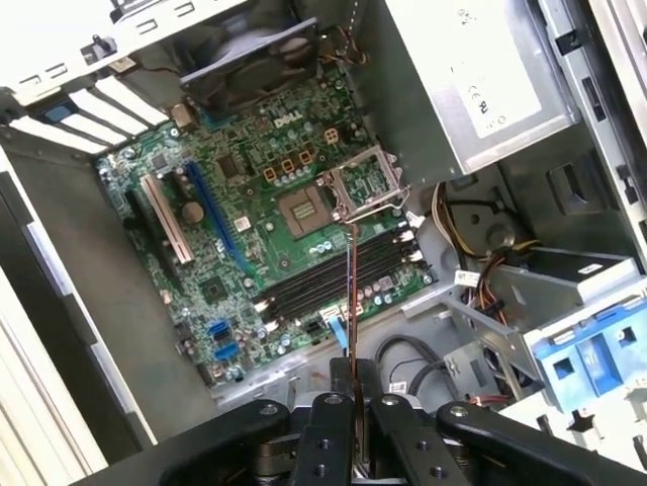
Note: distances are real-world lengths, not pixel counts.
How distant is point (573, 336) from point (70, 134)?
38.3cm

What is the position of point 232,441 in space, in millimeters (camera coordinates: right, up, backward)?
(-22, -46, -93)

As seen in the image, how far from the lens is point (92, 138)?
328 millimetres

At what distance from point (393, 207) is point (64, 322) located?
0.873ft

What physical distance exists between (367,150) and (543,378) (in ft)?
0.73

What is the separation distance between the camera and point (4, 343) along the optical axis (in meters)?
0.39

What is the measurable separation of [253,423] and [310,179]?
299mm

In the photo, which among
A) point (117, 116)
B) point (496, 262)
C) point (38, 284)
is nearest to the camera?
point (38, 284)

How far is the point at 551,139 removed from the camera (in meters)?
0.28

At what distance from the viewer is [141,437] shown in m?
0.23

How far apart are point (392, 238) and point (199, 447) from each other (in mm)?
310

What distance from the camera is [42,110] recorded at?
0.24m

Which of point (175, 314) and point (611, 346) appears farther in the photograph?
point (175, 314)

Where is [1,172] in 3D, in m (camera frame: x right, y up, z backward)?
(-0.179, 0.041, -0.219)

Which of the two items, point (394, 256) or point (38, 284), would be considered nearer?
point (38, 284)

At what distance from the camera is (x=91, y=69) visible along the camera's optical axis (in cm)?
21.4

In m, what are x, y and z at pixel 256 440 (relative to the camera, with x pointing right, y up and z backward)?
(-0.017, -0.048, -0.098)

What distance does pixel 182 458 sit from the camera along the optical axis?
85 mm

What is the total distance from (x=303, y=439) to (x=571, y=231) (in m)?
0.30

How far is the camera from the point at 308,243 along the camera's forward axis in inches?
15.05

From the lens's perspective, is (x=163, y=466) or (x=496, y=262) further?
(x=496, y=262)

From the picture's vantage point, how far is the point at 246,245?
1.247 ft

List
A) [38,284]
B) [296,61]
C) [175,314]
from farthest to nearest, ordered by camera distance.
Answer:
[175,314], [296,61], [38,284]
